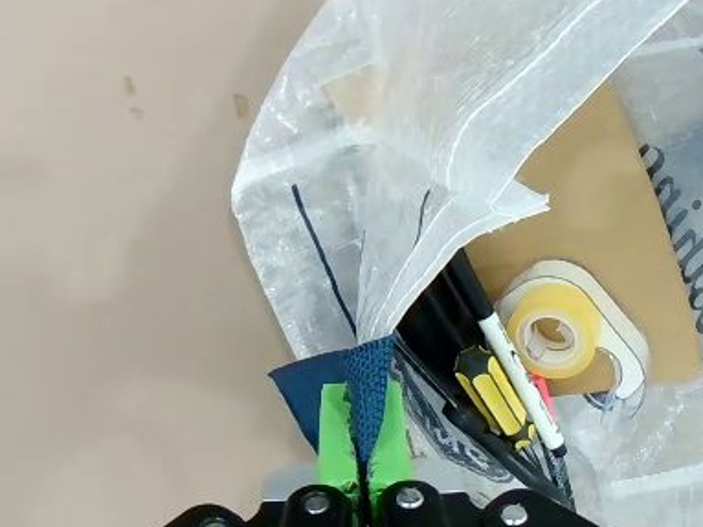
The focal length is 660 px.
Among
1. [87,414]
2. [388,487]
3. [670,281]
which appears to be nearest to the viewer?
[388,487]

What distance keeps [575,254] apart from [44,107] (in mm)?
271

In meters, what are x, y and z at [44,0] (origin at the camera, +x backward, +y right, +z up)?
(-0.313, -0.167, 0.140)

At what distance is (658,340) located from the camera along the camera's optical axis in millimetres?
265

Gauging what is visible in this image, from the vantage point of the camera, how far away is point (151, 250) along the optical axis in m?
0.336

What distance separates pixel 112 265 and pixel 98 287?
14mm

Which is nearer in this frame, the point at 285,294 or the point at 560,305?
the point at 560,305

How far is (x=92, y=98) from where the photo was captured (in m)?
0.324

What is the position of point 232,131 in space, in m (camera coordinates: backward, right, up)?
(-0.345, -0.064, 0.070)

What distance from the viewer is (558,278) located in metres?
0.266

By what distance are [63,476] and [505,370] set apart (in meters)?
0.241

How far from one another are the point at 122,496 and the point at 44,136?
7.68 inches

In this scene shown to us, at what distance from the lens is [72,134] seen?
32.2cm

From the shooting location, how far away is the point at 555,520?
3.96 inches

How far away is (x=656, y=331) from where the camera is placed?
26.3cm

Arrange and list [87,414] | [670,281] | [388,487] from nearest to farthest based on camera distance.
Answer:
[388,487], [670,281], [87,414]

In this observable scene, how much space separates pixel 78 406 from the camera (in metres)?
0.326

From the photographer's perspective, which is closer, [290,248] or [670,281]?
[670,281]

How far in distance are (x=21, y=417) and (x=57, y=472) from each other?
0.116 ft

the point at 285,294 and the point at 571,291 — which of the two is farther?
the point at 285,294

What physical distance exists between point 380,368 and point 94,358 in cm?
23.8

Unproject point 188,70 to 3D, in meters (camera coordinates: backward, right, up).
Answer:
(-0.337, -0.088, 0.102)

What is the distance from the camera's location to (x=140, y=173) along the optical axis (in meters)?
0.333
